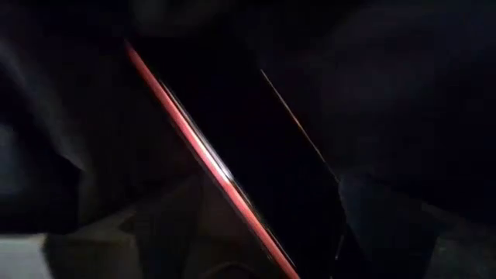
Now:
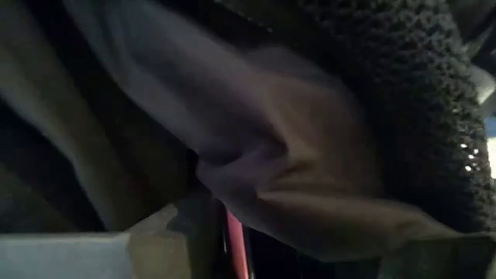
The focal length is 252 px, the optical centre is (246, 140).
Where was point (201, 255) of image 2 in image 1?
on the gripper
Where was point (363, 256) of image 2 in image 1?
on the gripper
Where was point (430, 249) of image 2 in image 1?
on the gripper
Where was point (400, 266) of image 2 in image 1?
on the gripper
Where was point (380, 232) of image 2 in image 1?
on the gripper
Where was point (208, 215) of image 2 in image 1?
on the gripper
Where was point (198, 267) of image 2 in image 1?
on the gripper
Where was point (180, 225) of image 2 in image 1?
on the gripper
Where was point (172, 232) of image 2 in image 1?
on the gripper
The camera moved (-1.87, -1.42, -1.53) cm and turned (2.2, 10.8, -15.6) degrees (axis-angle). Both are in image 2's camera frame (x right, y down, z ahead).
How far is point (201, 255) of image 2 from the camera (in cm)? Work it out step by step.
Same point in image 1: it moves with the camera, so can't triangulate
Depth ~ 6.5 cm
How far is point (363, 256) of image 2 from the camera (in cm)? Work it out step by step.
Same point in image 1: it moves with the camera, so can't triangulate
Depth ~ 6.7 cm
